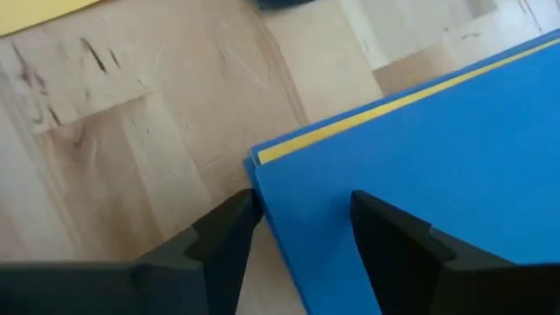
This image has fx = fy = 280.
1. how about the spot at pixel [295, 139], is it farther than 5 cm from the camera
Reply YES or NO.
YES
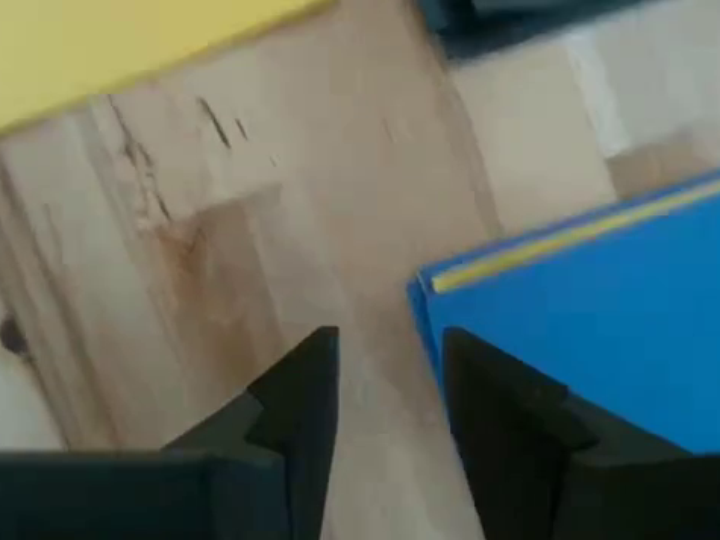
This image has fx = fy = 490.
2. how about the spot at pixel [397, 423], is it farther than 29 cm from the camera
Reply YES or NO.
NO
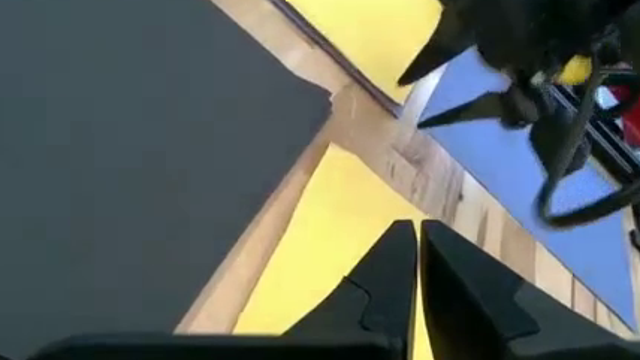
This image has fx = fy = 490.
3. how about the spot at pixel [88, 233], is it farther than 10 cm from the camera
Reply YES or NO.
YES
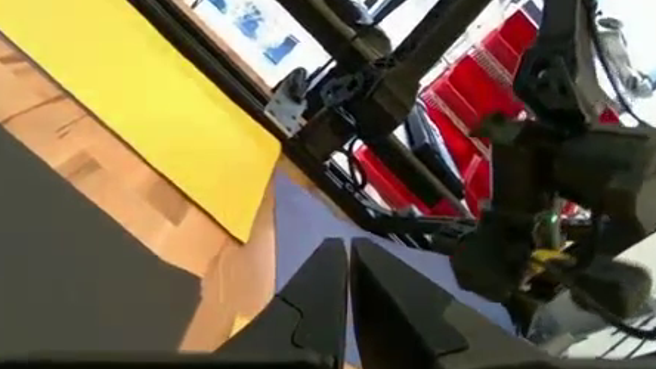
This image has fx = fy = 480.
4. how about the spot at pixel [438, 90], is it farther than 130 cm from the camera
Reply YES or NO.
YES
